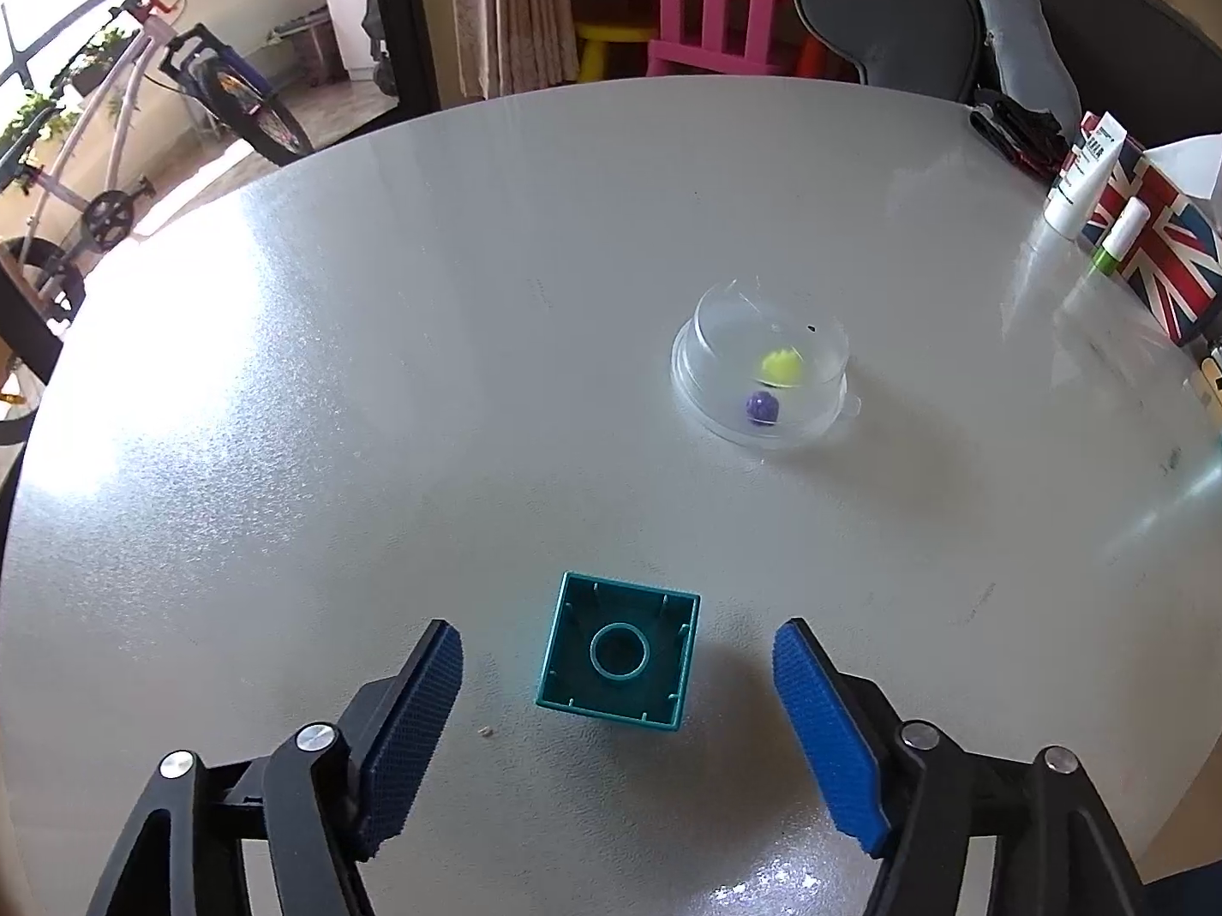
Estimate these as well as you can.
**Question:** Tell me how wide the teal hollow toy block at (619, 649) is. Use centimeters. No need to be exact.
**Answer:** 3 cm

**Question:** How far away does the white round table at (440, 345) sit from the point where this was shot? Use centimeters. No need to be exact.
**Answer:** 18 cm

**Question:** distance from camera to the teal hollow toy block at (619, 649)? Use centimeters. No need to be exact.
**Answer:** 12 cm

